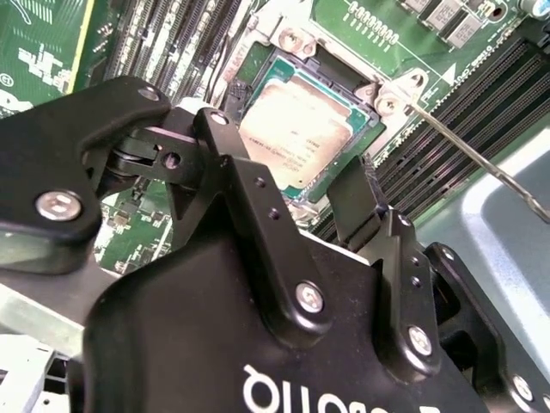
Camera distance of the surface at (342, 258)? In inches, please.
3.8
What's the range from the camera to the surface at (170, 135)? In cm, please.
10.9
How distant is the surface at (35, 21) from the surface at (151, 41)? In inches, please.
1.7
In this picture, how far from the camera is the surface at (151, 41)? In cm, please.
12.3
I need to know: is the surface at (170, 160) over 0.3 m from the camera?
no
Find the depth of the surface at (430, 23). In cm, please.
11.7
